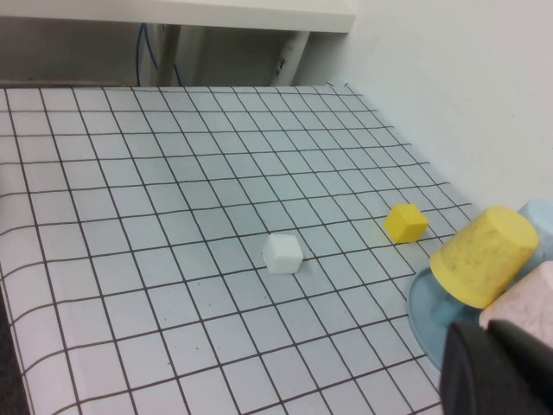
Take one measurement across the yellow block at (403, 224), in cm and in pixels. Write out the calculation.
Actual size ≈ 4.7 cm
Endpoints: (389, 235), (420, 212)
Size in pixels = √((420 - 389)² + (235 - 212)²) = 39 px
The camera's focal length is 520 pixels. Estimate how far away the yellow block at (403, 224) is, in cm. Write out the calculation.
Distance from the camera = focal length × actual size / size in pixels = 520 × 4.7 / 39 = 62.7 cm
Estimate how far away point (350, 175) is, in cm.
71.8
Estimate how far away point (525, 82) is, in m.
0.655
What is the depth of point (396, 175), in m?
0.750
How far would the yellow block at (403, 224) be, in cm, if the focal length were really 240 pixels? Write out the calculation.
Distance from the camera = focal length × actual size / size in pixels = 240 × 4.7 / 39 = 28.9 cm
